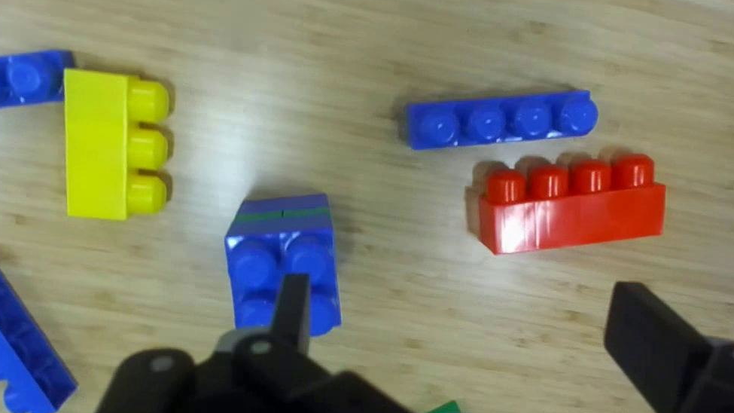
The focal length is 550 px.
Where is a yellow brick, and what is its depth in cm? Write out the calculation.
Pixel: (114, 102)
Endpoints: (117, 74), (117, 219)
Size in pixels = 219 - 74 = 145 px
Physical size ≈ 9.3 cm
Depth = focal length · physical size / size in pixels = 550 · 9.3 / 145 = 35.3 cm
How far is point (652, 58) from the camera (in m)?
0.404
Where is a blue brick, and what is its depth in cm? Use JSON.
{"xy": [4, 81], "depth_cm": 33.8}
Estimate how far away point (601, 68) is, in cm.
40.3
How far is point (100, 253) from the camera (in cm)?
40.7
